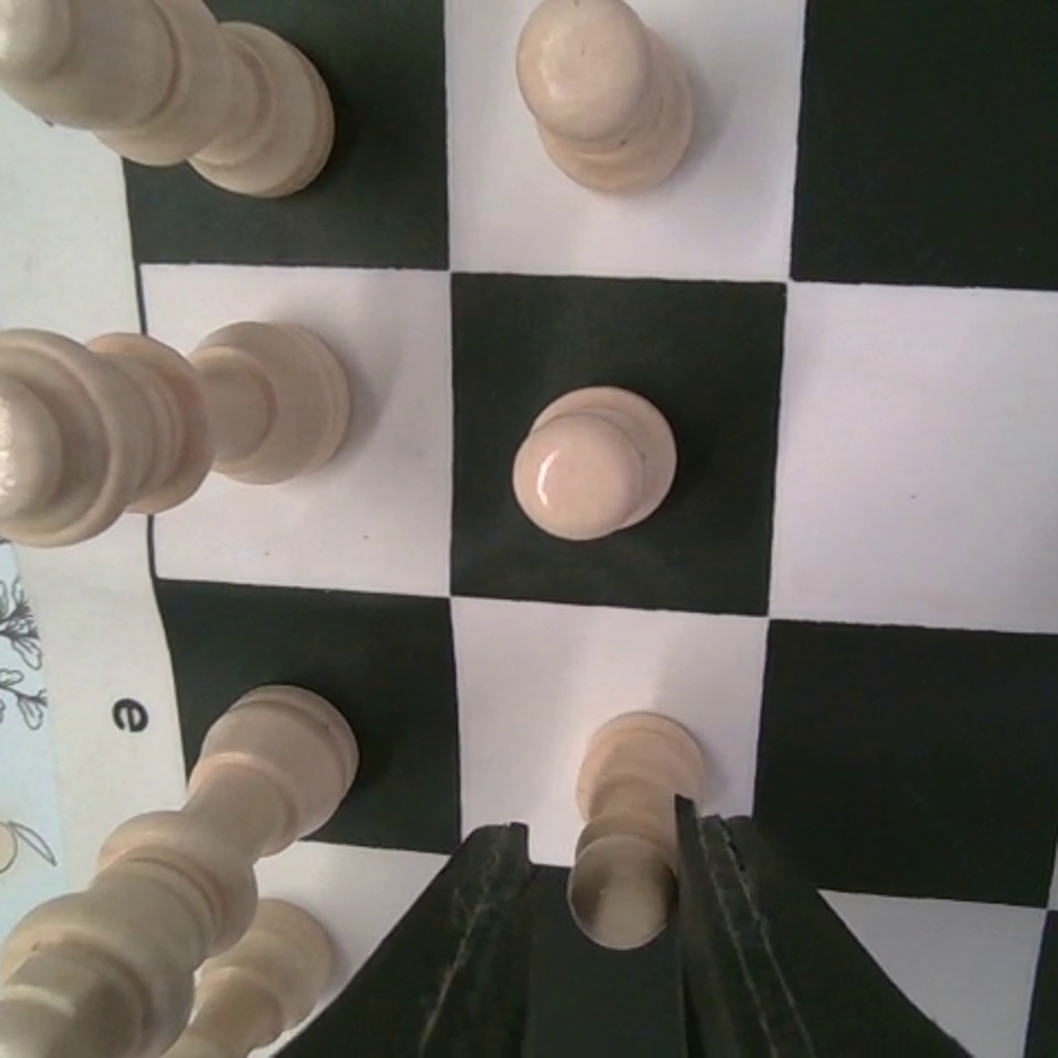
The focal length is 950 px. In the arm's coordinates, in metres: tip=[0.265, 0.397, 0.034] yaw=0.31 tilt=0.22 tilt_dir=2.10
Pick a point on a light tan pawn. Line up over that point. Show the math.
Light tan pawn: pixel (642, 765)
Going straight down, the gripper lands at: (623, 874)
Error right in the picture: about 0.002 m
Error up in the picture: about 0.005 m
Picture right, in the arm's axes = (cos(yaw), sin(yaw)) = (cos(0.31), sin(0.31)) = (0.952, 0.305)
Picture up, in the arm's axes = (-sin(yaw), cos(yaw)) = (-0.305, 0.952)
Move = error right * picture right + error up * picture up = 0.002 * (0.952, 0.305) + 0.005 * (-0.305, 0.952) = (0.000, 0.005) m
Target = tip + move = (0.265, 0.397) + (0.000, 0.005) = (0.265, 0.402) m
Distance to move = sqrt(0.000^2 + 0.005^2) = 0.005 m
Lined up before the move (within 0.02 m)? 0.005 < 0.02, so yes
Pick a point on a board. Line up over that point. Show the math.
Board: pixel (1056, 298)
Going straight down, the gripper lands at: (623, 874)
Error right in the picture: about 0.045 m
Error up in the picture: about 0.056 m
Picture right, in the arm's axes = (cos(yaw), sin(yaw)) = (cos(0.31), sin(0.31)) = (0.952, 0.305)
Picture up, in the arm's axes = (-sin(yaw), cos(yaw)) = (-0.305, 0.952)
Move = error right * picture right + error up * picture up = 0.045 * (0.952, 0.305) + 0.056 * (-0.305, 0.952) = (0.026, 0.067) m
Target = tip + move = (0.265, 0.397) + (0.026, 0.067) = (0.291, 0.464) m
Distance to move = sqrt(0.026^2 + 0.067^2) = 0.072 m
Lined up before the move (within 0.02 m)? 0.072 >= 0.02, so no
